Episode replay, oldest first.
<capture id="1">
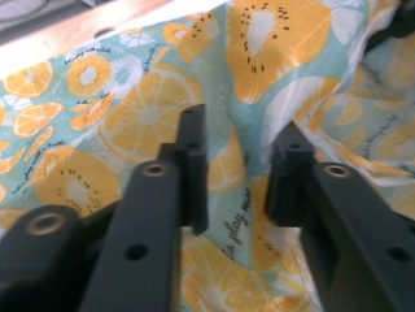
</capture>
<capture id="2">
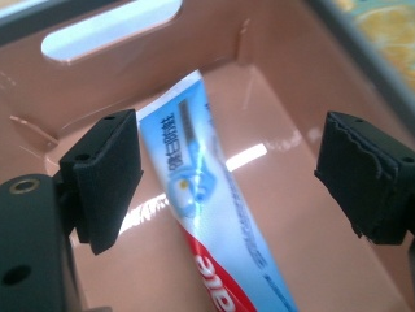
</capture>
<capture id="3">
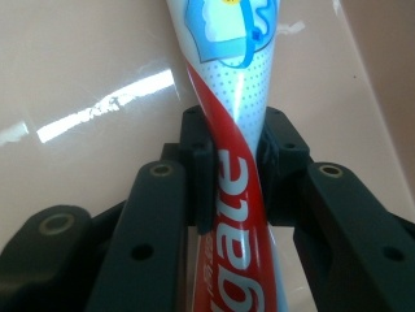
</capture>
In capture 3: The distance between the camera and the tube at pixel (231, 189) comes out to 3.5 in.
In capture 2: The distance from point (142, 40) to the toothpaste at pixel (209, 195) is 4.1 in.
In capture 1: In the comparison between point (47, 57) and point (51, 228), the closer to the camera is point (51, 228).
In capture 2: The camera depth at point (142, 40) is 6.9 in.
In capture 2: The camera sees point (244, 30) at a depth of 7.6 in.
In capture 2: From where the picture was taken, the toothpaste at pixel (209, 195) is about 6.1 in away.
